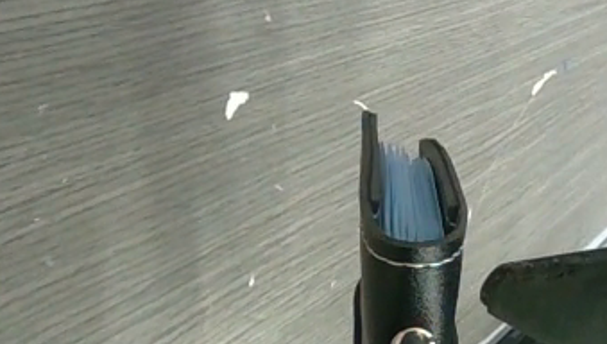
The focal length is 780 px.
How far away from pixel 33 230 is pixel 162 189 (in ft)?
0.131

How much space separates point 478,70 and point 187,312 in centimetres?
18.3

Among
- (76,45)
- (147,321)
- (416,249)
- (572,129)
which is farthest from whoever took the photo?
(572,129)

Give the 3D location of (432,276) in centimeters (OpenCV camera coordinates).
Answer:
(1.8, 1.5, 10.8)

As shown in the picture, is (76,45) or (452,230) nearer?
(452,230)

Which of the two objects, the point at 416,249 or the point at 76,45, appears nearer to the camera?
the point at 416,249

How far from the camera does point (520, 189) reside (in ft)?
1.410

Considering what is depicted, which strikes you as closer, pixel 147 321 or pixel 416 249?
pixel 416 249

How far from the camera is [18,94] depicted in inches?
7.36

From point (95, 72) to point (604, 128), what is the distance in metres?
0.410

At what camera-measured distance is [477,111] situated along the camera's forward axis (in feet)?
1.198

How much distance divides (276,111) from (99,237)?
72mm

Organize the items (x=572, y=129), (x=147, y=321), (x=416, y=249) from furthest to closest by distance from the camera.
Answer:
1. (x=572, y=129)
2. (x=147, y=321)
3. (x=416, y=249)

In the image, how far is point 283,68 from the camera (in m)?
0.253

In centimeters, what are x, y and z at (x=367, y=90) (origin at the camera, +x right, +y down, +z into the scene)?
(2.5, -2.9, 29.1)

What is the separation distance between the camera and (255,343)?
276 millimetres

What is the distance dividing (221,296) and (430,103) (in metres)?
0.130

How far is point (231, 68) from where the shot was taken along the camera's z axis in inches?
9.27

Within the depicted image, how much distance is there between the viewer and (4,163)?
188 millimetres

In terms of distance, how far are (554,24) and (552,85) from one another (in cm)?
3.5

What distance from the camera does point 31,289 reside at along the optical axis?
200 millimetres

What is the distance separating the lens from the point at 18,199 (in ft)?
0.632

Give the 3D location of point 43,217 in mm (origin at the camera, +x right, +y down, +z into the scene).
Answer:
(-62, 12, 199)
